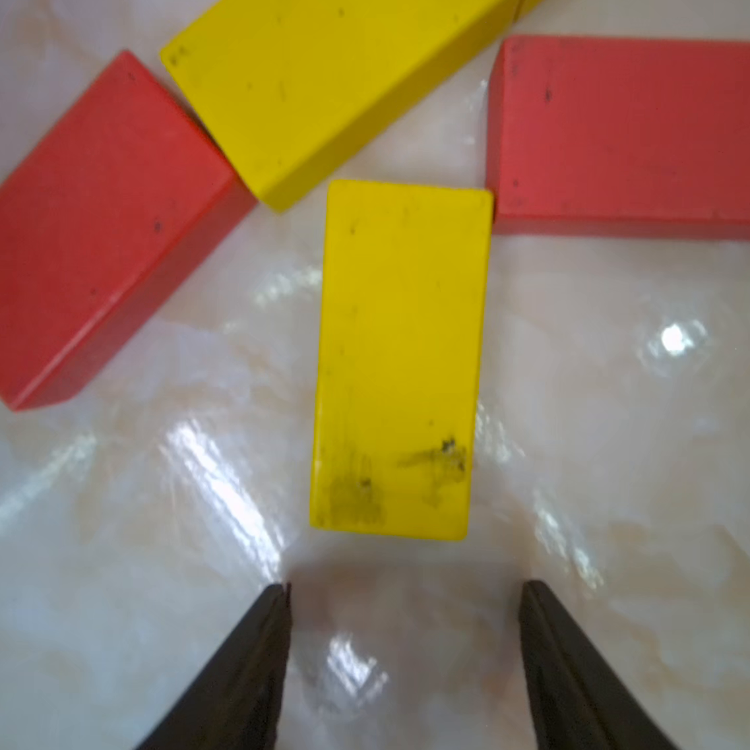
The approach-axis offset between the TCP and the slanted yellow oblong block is 1.2 centimetres.
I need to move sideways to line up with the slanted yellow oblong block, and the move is 0.1 centimetres to the left.
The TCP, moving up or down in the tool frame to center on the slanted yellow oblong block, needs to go 5.0 centimetres up.
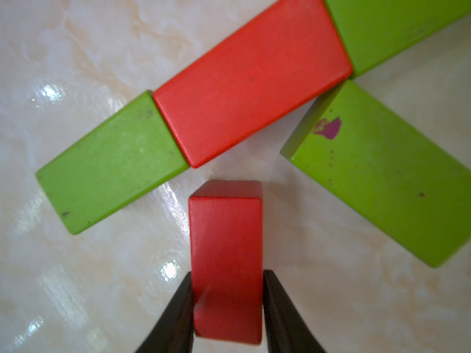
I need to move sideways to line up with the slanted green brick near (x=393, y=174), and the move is 5.3 centimetres to the right.
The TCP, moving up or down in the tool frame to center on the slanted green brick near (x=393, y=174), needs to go 5.8 centimetres up.
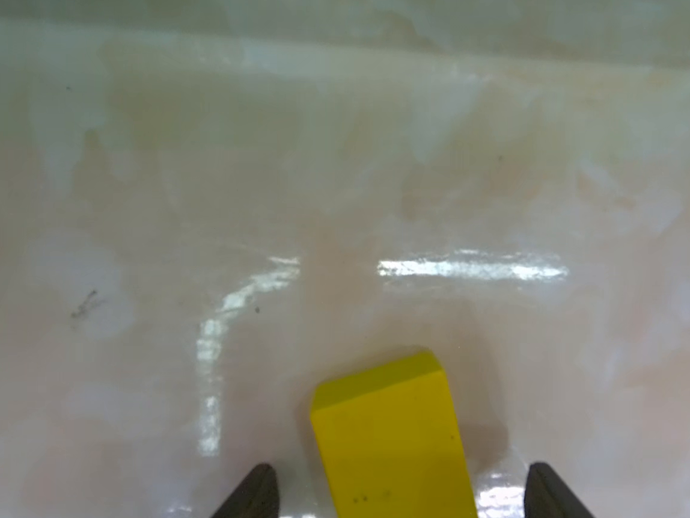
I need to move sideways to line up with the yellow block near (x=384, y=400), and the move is 0.4 centimetres to the left.
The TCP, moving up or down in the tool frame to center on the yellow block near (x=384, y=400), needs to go 2.3 centimetres up.
